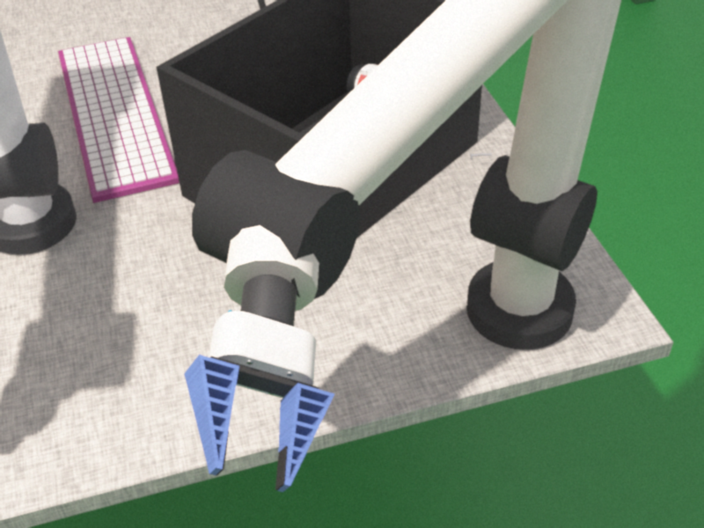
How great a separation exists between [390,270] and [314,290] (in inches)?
18.39

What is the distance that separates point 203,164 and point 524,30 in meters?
0.569

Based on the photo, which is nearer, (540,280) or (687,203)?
(540,280)

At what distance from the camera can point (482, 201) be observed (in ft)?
3.412

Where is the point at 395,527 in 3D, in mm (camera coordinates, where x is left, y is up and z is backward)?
(-80, -481, -1694)

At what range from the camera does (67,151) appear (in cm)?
145.2

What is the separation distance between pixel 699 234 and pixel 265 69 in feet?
4.325

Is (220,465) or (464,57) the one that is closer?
(220,465)

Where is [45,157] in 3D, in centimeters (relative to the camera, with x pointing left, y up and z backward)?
(40.8, 14.1, -123.3)

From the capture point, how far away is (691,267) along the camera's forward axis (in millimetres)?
2156

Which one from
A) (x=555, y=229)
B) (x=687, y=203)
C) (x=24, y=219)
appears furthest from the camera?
(x=687, y=203)

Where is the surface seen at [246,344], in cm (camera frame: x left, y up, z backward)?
(8.1, -6.2, -71.1)

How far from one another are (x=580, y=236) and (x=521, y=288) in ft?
0.305

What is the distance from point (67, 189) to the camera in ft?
4.542

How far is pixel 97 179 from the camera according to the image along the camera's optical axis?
1372 mm

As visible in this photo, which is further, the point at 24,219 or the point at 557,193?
the point at 24,219

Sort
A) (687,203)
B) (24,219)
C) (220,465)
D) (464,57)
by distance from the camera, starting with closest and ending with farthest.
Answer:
(220,465) → (464,57) → (24,219) → (687,203)

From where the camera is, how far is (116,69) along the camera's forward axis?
62.52 inches

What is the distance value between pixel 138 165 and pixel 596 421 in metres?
1.037

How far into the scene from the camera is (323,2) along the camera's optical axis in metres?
1.394

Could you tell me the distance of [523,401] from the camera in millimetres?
1890

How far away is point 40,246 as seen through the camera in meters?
1.278

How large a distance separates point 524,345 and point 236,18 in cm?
93.0
